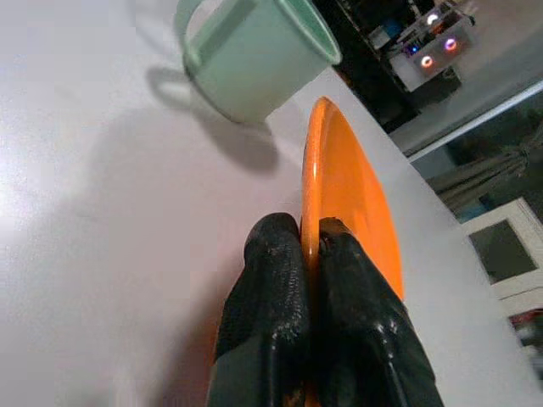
From the lens, the spot at x=86, y=309 is about 4.6 inches away.
From the lens, the spot at x=150, y=231 is about 6.0 inches away.
From the lens, the spot at x=76, y=12 is about 7.3 inches away.
From the lens, the spot at x=217, y=345 is about 2.5 inches away.
From the lens, the spot at x=154, y=388 is about 4.8 inches away.
From the lens, the spot at x=18, y=287 is about 4.1 inches away.
The spot at x=166, y=153 appears at a camera distance of 7.3 inches.
The spot at x=86, y=309 lies at a distance from the spot at x=76, y=12 of about 6.4 inches.
